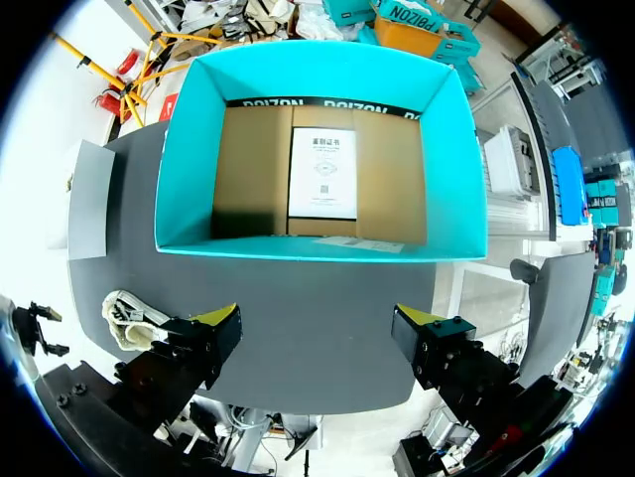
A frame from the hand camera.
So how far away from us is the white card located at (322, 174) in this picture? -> Approximately 34.6 cm
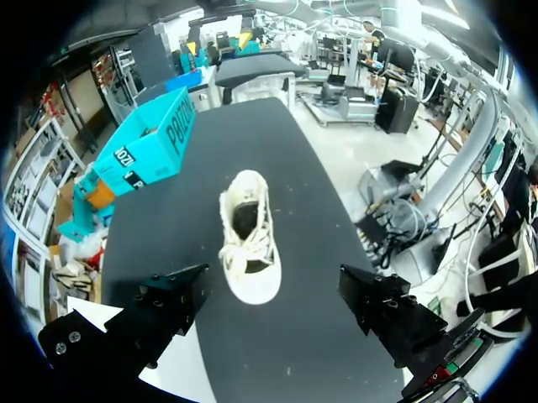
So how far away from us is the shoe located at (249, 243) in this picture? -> Approximately 25.8 cm
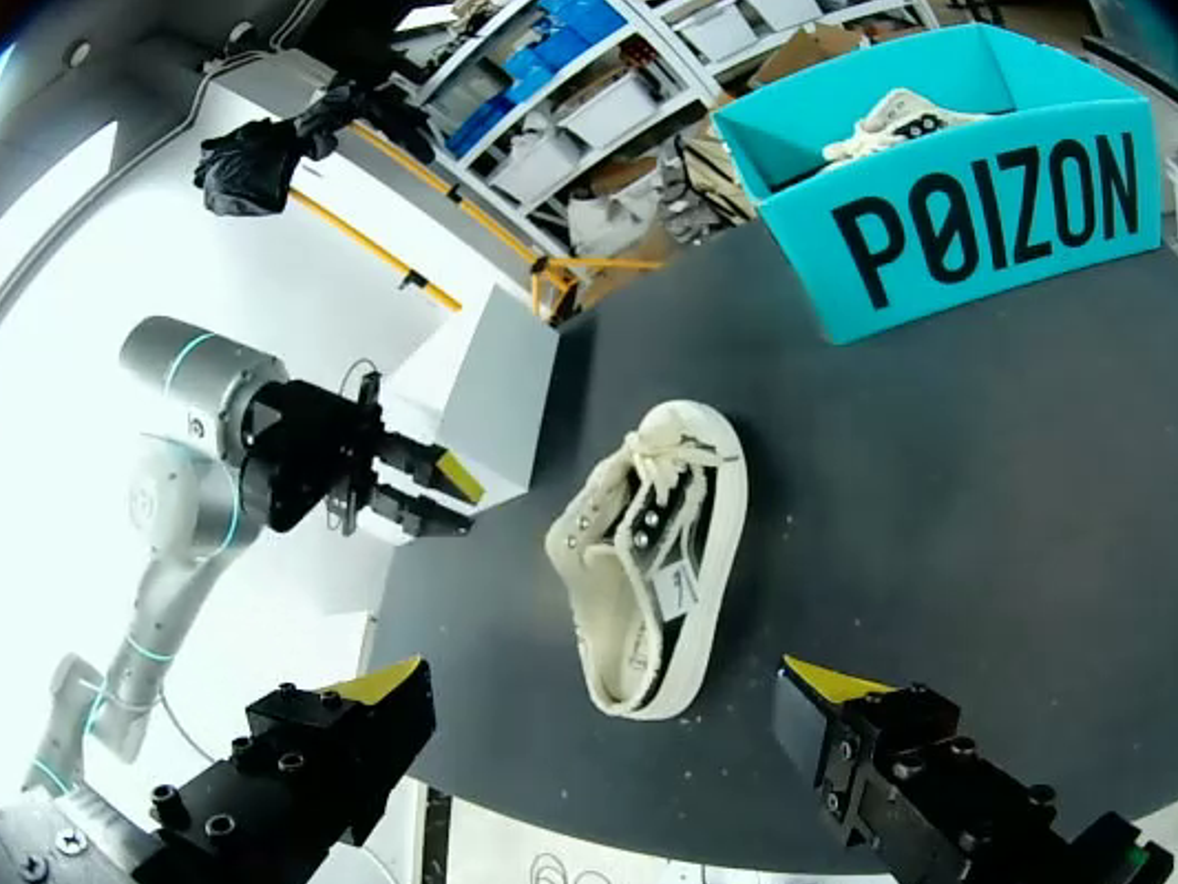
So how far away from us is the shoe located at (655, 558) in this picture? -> Approximately 32.4 cm
